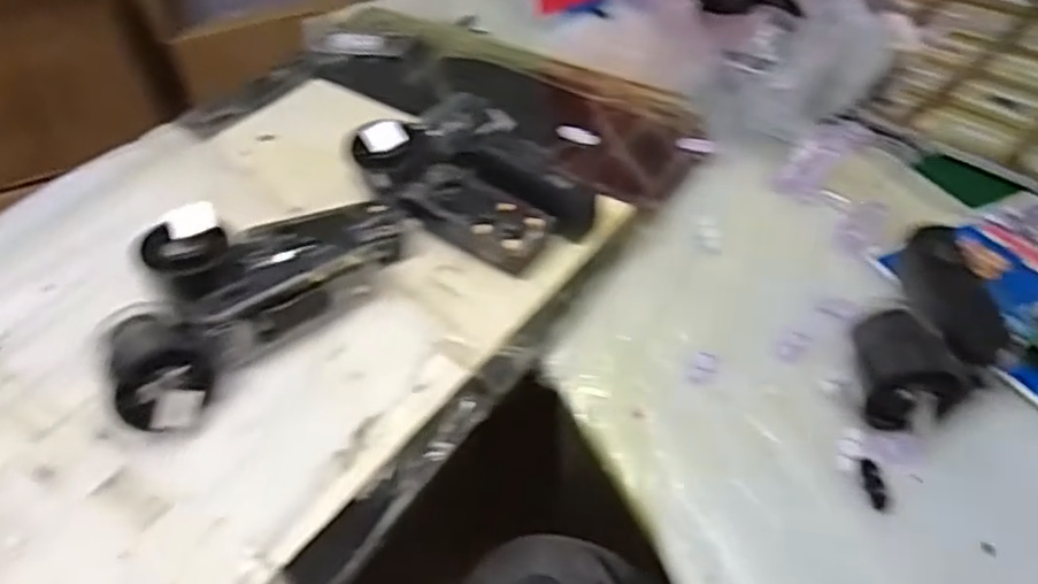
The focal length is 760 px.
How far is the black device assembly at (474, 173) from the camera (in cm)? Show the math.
Opposite edges: (388, 119), (574, 241)
Actual span ≈ 16.2 cm
Apparent span = √((574 − 388)² + (241 − 119)²) = 222 px
Depth = focal length × actual span / apparent span = 760 × 16.2 / 222 = 55.5 cm
